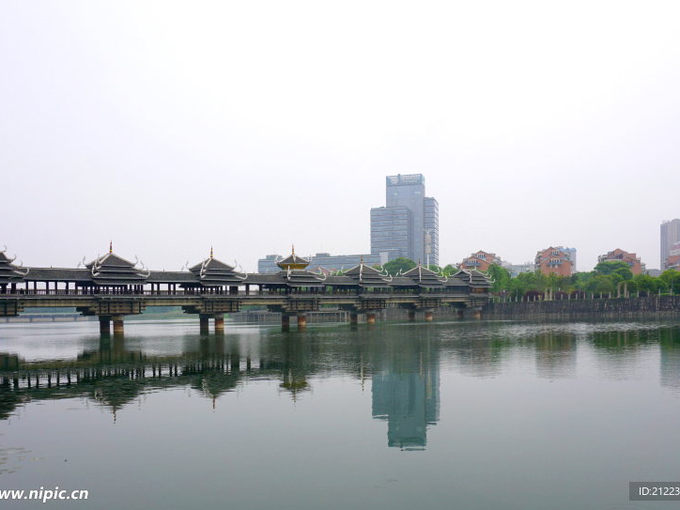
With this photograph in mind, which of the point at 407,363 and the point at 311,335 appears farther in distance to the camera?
the point at 311,335

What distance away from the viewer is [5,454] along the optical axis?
14.1 m

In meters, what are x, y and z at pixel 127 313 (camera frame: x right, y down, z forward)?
(-24.10, 6.61, 60.94)

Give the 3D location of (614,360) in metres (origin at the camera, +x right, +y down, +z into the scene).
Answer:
(16.44, 6.28, 30.28)

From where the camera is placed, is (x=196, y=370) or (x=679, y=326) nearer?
(x=196, y=370)

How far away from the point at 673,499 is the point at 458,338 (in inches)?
1568

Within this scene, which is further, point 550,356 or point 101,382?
point 550,356

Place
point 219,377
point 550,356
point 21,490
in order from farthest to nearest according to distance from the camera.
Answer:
point 550,356, point 219,377, point 21,490

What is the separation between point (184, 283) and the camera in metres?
63.6

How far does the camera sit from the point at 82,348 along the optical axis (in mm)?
48293

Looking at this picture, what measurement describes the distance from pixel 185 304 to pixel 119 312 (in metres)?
7.18

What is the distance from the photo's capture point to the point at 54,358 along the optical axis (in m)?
39.9

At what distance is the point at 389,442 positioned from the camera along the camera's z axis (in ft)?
47.8

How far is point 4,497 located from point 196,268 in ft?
184

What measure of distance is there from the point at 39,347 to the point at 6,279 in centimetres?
840

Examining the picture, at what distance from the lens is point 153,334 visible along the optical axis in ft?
237

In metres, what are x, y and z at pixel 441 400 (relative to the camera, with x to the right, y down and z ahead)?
(3.94, 5.61, 19.92)

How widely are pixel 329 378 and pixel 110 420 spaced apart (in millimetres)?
10966

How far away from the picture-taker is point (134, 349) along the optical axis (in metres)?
45.7

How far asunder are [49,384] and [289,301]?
44.9m

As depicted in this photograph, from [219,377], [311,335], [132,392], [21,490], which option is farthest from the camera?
[311,335]

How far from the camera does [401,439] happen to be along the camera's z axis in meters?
14.9

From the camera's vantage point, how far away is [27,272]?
5575 centimetres
